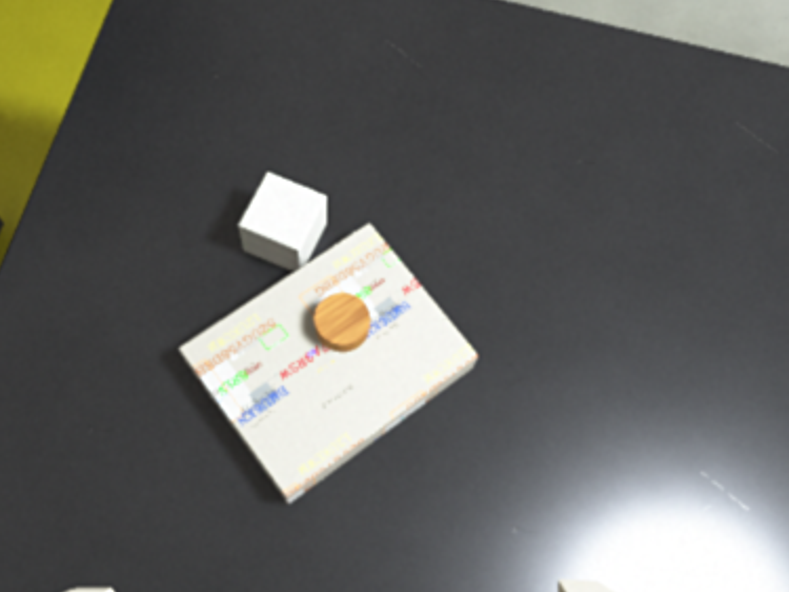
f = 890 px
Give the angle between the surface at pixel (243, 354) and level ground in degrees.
0 degrees
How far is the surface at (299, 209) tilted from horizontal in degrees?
0 degrees
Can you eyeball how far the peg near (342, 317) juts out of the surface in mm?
13 mm
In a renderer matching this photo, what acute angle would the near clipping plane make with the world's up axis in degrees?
68 degrees
